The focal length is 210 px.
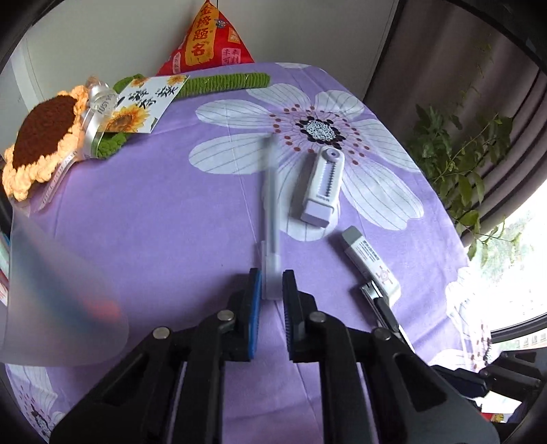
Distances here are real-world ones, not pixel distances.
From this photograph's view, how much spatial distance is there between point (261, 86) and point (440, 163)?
41.4cm

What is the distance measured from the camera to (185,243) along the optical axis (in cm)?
13.5

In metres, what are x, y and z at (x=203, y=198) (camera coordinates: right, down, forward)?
(-0.054, -0.019, 0.153)

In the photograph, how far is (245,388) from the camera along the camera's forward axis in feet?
0.31

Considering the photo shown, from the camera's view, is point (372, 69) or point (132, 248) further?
point (372, 69)

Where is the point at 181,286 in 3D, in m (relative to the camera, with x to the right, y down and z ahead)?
(-0.059, 0.040, 0.121)

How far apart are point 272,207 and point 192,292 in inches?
3.21

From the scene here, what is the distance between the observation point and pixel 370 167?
19.1cm

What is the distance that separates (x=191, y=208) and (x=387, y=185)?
0.18 metres

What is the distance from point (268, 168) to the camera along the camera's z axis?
173 millimetres

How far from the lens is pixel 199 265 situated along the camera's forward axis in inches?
5.06

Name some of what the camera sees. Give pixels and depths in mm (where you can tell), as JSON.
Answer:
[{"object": "frosted cup", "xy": [58, 294]}, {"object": "white pen", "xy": [271, 219], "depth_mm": 149}]

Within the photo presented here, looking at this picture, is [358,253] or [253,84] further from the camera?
[253,84]

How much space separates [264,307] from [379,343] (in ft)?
0.25

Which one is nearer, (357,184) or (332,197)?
(332,197)

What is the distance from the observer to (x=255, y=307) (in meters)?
0.09

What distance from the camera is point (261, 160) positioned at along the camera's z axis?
17.7 cm

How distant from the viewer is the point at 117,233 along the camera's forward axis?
0.426 ft
